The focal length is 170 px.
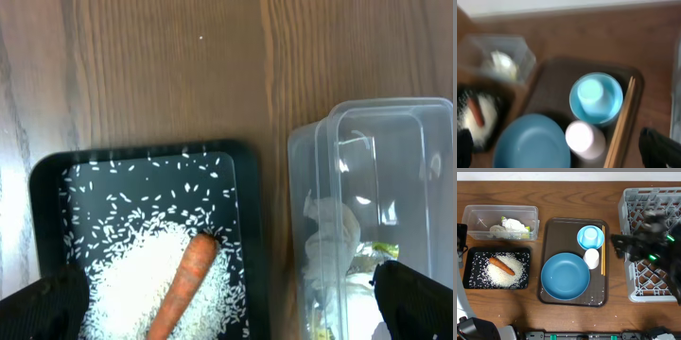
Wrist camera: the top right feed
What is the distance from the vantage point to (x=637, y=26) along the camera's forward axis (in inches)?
19.56

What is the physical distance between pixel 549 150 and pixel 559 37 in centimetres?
36.7

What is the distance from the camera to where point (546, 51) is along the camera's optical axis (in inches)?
22.77

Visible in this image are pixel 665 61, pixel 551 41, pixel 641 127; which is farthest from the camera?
pixel 551 41

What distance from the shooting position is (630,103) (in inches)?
16.02

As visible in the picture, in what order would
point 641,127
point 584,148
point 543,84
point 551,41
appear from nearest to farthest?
point 584,148 → point 641,127 → point 543,84 → point 551,41

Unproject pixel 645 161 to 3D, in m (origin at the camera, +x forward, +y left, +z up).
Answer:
(0.094, -0.040, -0.041)

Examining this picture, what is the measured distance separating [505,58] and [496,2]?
0.36m

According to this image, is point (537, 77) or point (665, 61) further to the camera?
point (537, 77)

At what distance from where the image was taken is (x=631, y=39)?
1.589ft

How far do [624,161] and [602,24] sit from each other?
39.5cm

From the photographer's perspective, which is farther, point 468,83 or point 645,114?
point 468,83

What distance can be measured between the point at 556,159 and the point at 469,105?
14.32 inches

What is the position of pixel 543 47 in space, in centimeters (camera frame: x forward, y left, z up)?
(59.3, 9.2, 13.0)

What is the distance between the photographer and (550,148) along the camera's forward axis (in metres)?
0.42

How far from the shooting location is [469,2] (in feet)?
2.64

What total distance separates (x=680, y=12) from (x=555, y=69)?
0.37 m

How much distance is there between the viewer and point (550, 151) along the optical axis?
16.41 inches

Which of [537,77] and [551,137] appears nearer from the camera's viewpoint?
[551,137]

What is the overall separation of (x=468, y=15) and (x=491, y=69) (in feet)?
1.88

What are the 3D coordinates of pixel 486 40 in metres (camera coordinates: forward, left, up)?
(0.585, 0.300, 0.160)

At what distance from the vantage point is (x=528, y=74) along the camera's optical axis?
54.5 cm

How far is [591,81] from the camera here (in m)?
0.37
